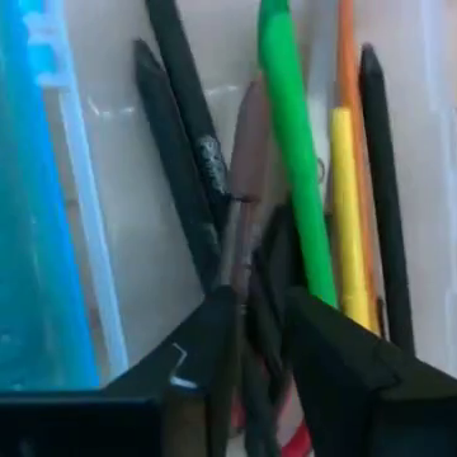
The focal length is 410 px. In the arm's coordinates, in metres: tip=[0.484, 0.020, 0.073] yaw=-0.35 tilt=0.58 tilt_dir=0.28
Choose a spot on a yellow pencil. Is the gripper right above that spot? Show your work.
Yellow pencil: pixel (348, 217)
Spot straight below the gripper: (189, 281)
Offset right in the picture ≈ 0.058 m
Offset up in the picture ≈ 0.023 m
Picture right, in the arm's axes = (cos(yaw), sin(yaw)) = (cos(-0.35), sin(-0.35)) = (0.939, -0.343)
Picture up, in the arm's axes = (-sin(yaw), cos(yaw)) = (0.343, 0.939)
Move = offset right * picture right + offset up * picture up = 0.058 * (0.939, -0.343) + 0.023 * (0.343, 0.939) = (0.062, 0.002) m
Goal = tip + move = (0.484, 0.020) + (0.062, 0.002) = (0.546, 0.022) m
Distance to move = sqrt(0.062^2 + 0.002^2) = 0.062 m
Lined up (within 0.02 m)? 0.062 >= 0.02, so no
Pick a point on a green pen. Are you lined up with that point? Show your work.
Green pen: pixel (291, 140)
Spot straight below the gripper: (189, 281)
Offset right in the picture ≈ 0.026 m
Offset up in the picture ≈ 0.050 m
Picture right, in the arm's axes = (cos(yaw), sin(yaw)) = (cos(-0.35), sin(-0.35)) = (0.939, -0.343)
Picture up, in the arm's axes = (-sin(yaw), cos(yaw)) = (0.343, 0.939)
Move = offset right * picture right + offset up * picture up = 0.026 * (0.939, -0.343) + 0.050 * (0.343, 0.939) = (0.042, 0.038) m
Goal = tip + move = (0.484, 0.020) + (0.042, 0.038) = (0.526, 0.058) m
Distance to move = sqrt(0.042^2 + 0.038^2) = 0.057 m
Lined up (within 0.02 m)? 0.057 >= 0.02, so no
